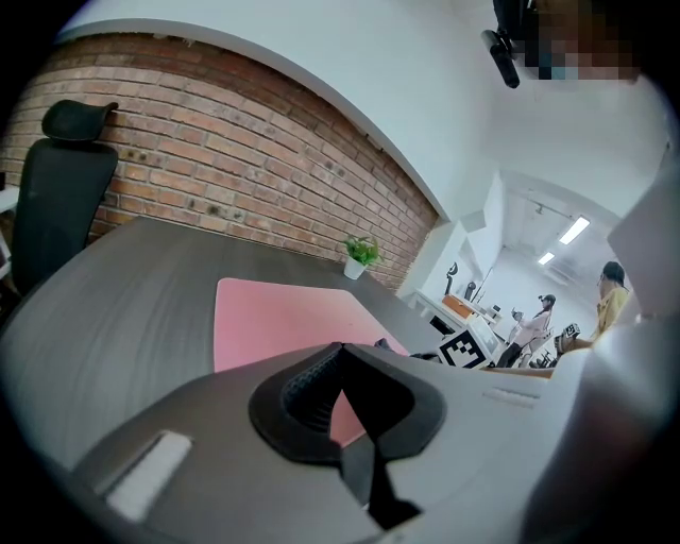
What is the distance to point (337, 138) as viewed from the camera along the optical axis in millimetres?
602

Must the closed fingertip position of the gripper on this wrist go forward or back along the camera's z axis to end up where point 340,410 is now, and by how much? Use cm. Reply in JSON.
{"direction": "forward", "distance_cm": 8.5}

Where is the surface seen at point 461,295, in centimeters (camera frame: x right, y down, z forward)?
(279.8, 65.6, 316.0)

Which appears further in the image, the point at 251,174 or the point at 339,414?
the point at 251,174

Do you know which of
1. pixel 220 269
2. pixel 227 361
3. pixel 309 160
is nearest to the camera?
pixel 227 361

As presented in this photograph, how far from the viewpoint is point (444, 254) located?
1286 mm

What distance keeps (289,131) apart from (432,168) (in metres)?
0.825

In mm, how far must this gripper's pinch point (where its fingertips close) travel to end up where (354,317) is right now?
372

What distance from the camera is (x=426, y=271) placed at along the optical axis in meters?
1.324

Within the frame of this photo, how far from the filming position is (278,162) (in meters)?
0.544

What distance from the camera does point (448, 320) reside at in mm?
1030

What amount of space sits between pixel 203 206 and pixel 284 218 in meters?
0.331

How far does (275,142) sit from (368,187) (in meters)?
0.505

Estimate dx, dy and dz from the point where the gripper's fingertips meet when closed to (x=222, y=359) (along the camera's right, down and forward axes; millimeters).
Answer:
(-180, 81, 73)

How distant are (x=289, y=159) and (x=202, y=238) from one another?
0.445m

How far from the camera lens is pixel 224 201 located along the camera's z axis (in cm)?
50.8

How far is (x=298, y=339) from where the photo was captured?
295 millimetres

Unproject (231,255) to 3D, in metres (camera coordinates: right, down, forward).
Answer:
(-0.351, -0.039, 0.455)

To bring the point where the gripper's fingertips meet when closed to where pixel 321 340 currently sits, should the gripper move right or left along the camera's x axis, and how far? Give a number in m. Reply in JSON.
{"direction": "left", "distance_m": 0.049}

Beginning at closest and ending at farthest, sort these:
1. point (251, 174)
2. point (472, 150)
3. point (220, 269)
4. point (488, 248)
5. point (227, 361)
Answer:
1. point (227, 361)
2. point (220, 269)
3. point (251, 174)
4. point (472, 150)
5. point (488, 248)

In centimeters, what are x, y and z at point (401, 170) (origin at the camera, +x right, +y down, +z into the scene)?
(37.1, -59.6, 85.9)

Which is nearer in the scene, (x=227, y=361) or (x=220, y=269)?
(x=227, y=361)

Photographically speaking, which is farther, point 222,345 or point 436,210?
point 436,210

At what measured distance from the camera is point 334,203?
0.756 m

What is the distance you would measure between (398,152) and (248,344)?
3.011 ft

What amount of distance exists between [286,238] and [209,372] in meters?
0.628

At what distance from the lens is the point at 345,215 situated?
0.820m
